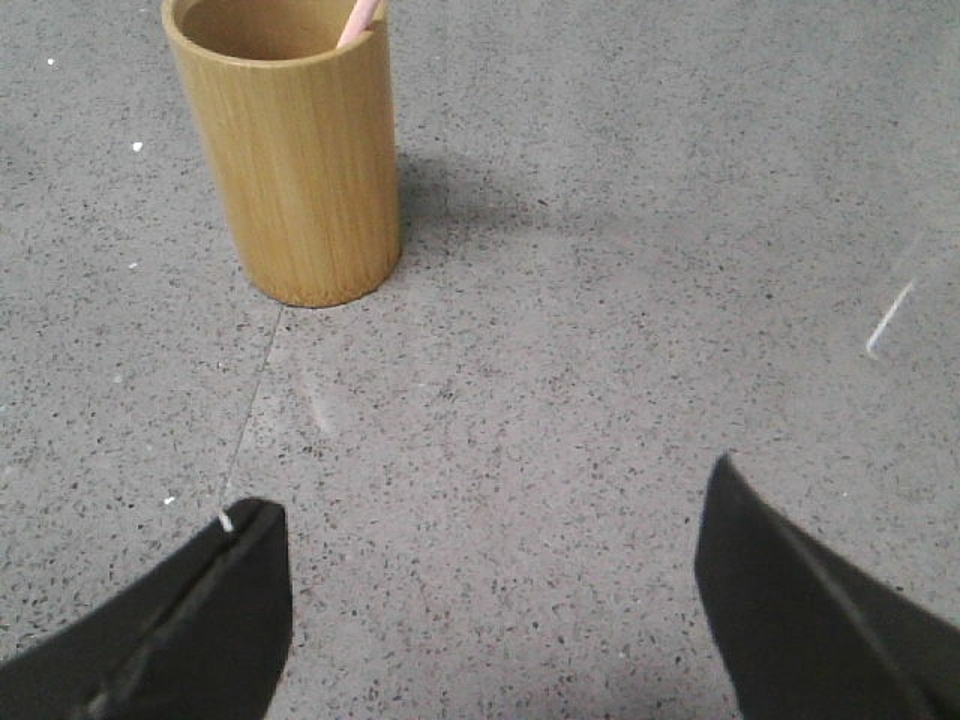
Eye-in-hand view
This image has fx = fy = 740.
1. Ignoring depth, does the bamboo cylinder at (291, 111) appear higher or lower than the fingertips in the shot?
higher
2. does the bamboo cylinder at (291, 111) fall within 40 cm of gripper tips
yep
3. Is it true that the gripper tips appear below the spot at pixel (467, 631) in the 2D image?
nope
